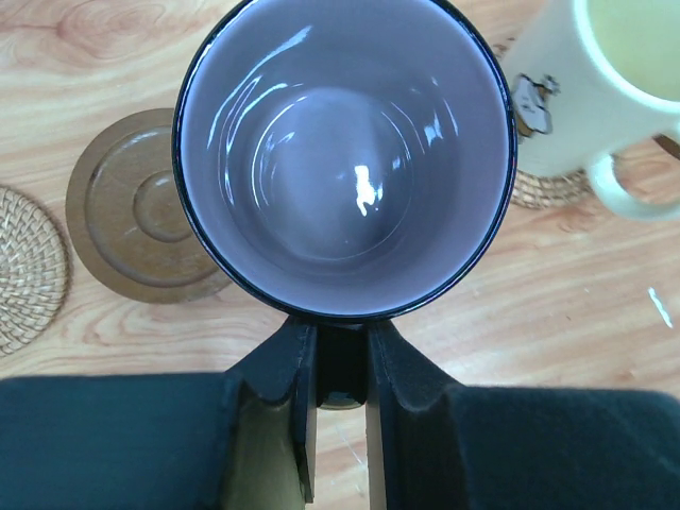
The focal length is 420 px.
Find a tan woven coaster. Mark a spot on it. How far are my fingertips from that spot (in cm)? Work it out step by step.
Where the fingertips would meet: pixel (344, 310), depth ≈ 14.9 cm
Tan woven coaster: pixel (34, 262), depth ≈ 22.7 cm
Forward = object depth − fingertip depth = 22.7 − 14.9 = 7.8 cm
Right of the fingertips ≈ -17.2 cm
Down from the fingertips ≈ -1.6 cm
Straight-line distance = √(forward² + right² + down²) = √(7.8² + (-17.2)² + (-1.6)²) = 19.0 cm
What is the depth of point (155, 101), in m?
0.241
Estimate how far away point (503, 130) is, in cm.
11.0
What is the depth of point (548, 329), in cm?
24.6
